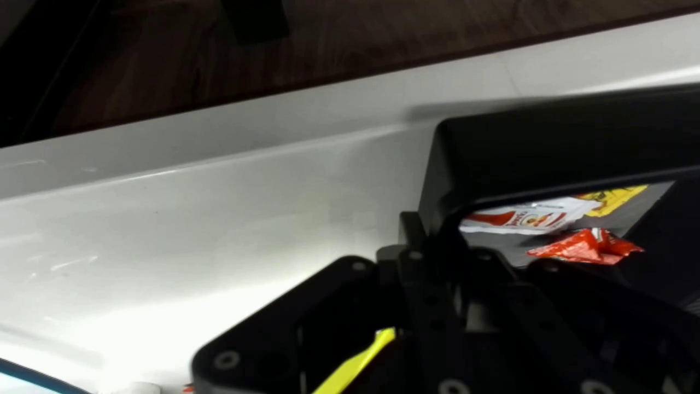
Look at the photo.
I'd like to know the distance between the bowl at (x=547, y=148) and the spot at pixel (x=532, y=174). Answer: It's about 0.6 in.
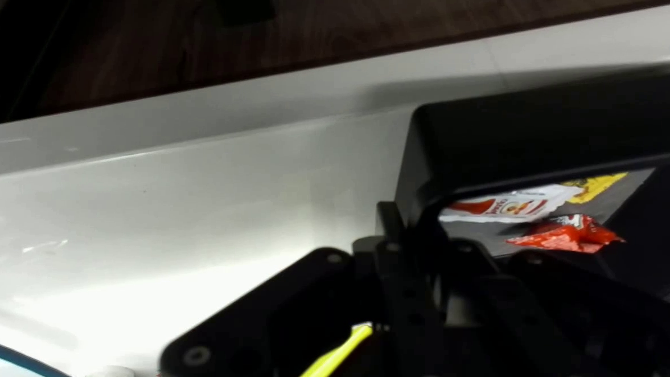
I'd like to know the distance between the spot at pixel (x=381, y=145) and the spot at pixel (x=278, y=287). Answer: It's about 4.8 in.
